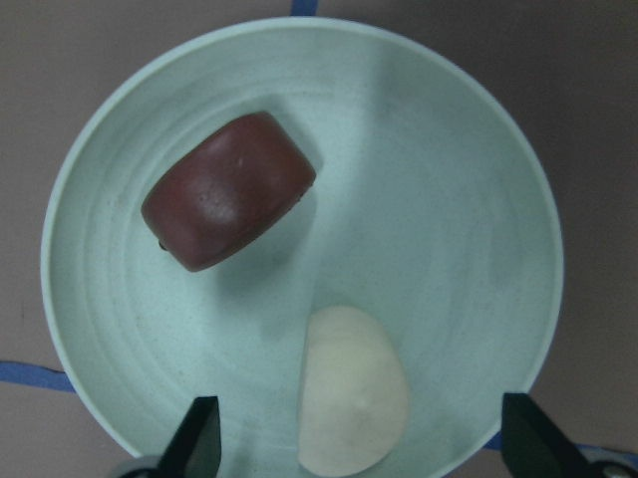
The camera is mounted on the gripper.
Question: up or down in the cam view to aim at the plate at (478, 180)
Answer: Up

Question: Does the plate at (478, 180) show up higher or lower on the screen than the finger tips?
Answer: Higher

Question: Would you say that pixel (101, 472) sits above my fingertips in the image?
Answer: No

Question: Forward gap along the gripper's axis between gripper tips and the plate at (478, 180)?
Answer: Around 1.4 inches

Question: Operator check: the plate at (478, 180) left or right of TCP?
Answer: Right

